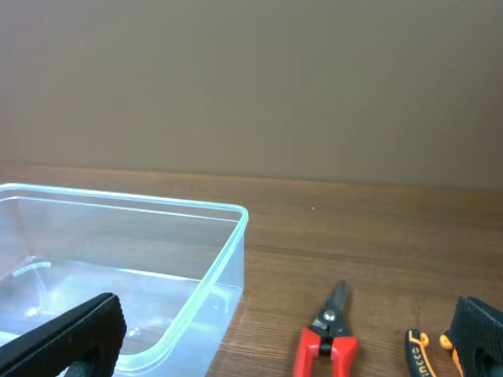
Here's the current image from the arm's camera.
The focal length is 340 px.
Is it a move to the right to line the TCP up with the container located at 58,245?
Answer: no
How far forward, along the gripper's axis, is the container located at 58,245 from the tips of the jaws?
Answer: 10.6 inches ahead.
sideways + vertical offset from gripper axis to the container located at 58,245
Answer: Move 11.1 inches left and 6.4 inches down.
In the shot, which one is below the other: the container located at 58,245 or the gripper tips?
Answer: In the shot, the gripper tips are below the container located at 58,245.
